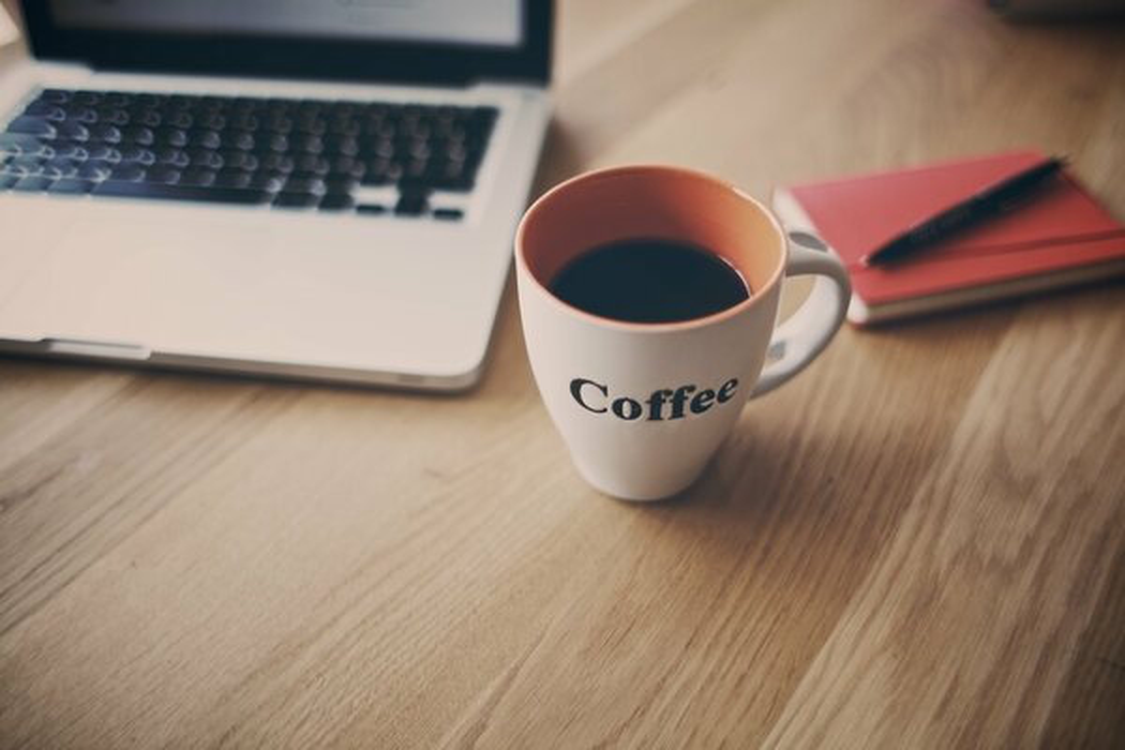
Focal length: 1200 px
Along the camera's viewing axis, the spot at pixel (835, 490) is 48 centimetres out.
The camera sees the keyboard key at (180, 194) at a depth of 57 centimetres.
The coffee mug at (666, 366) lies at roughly 40 centimetres from the camera.
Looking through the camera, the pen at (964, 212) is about 55 centimetres away.
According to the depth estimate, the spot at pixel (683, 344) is 40 centimetres from the camera.
